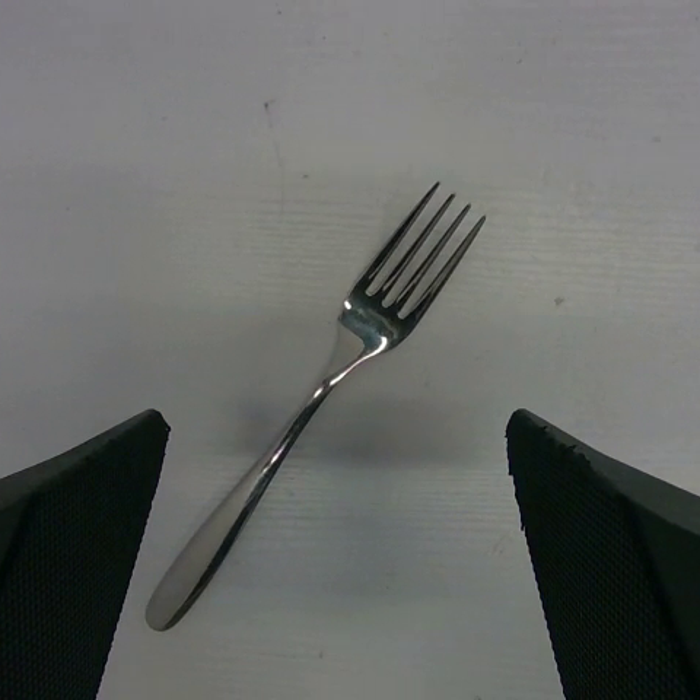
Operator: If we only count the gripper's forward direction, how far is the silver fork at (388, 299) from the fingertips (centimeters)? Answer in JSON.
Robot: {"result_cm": 6.7}
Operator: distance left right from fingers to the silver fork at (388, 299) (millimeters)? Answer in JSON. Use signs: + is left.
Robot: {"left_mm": -18}
